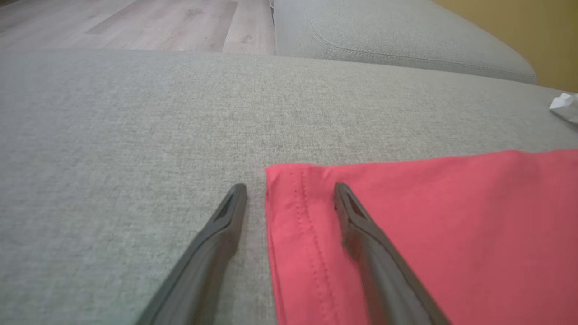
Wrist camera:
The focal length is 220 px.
Operator: Tell me how far into the scene the spot at pixel (x=173, y=151) sits, measured from the camera.
A: 28 mm
B: 14 mm
C: 56 mm
D: 114 mm
Robot: D
Operator: Is the separation between the spot at pixel (x=219, y=39) and the camera under 2700 mm?
A: No
B: Yes
Robot: B
Operator: I want to know how far the spot at pixel (x=404, y=221) is from the camera.
A: 98 mm
B: 164 mm
C: 59 mm
D: 35 mm
Robot: A
Operator: Distance from the spot at pixel (x=219, y=39) to the spot at pixel (x=404, y=262)?
A: 2017 mm
B: 1411 mm
Robot: B
Operator: Tell me how far it is between the spot at pixel (x=363, y=143) and the spot at pixel (x=173, y=151).
A: 58 mm
B: 105 mm
Robot: B
Operator: How much extra depth does the spot at pixel (x=363, y=143) have over the spot at pixel (x=404, y=262)?
A: 102 mm
B: 64 mm
Robot: B
Operator: Which of the spot at pixel (x=157, y=172) and the spot at pixel (x=480, y=90) is at the greater distance from the camera?
A: the spot at pixel (x=480, y=90)
B: the spot at pixel (x=157, y=172)
Robot: A
Operator: Distance between the spot at pixel (x=480, y=90) and the spot at pixel (x=157, y=172) please
A: 535 mm
B: 286 mm
Robot: B
